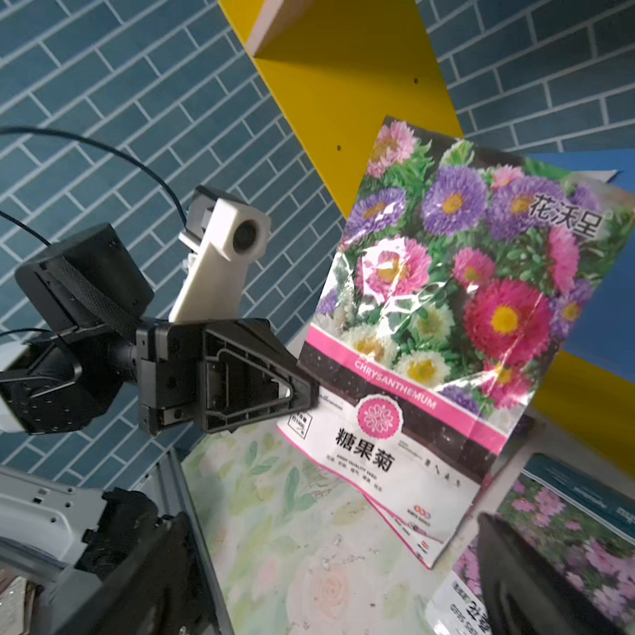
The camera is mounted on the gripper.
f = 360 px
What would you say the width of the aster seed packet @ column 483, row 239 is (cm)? My estimate is 11.2 cm.
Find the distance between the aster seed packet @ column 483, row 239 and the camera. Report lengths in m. 0.160 m or so.
